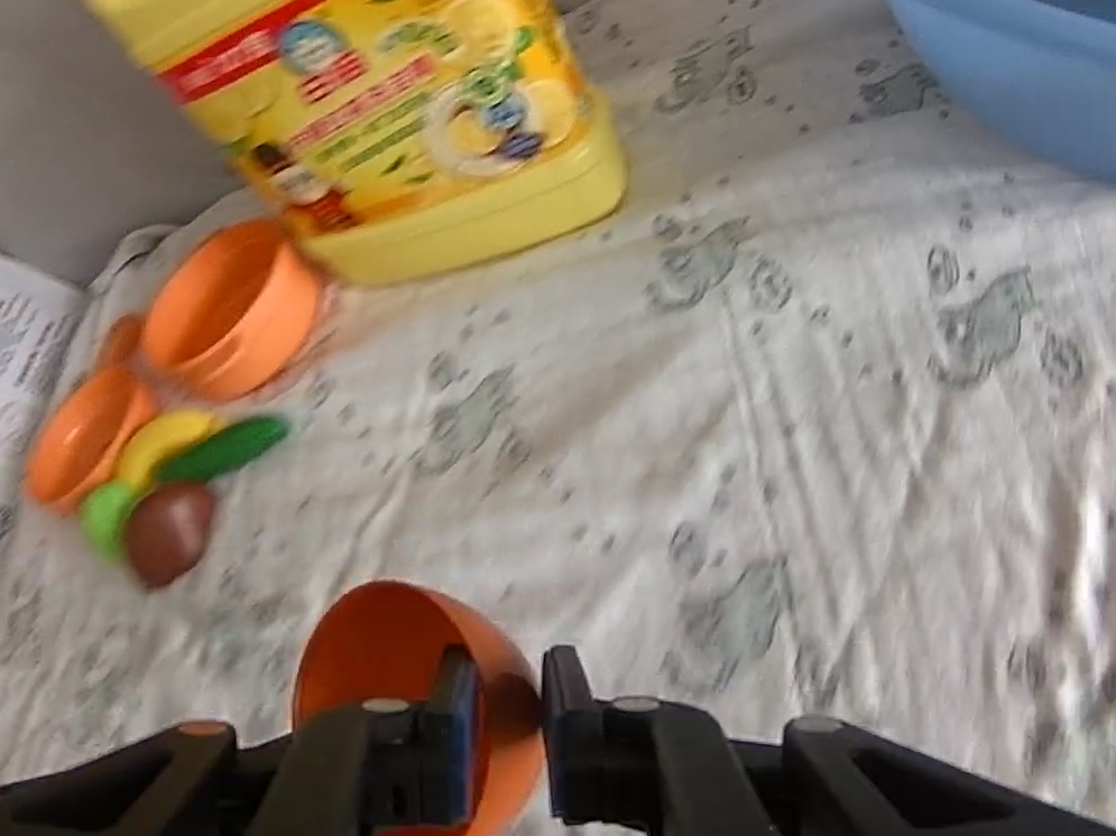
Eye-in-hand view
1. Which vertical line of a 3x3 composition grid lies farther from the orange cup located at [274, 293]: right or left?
Right
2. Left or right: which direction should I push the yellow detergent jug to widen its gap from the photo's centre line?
Left
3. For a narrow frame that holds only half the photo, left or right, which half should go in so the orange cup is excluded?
Right
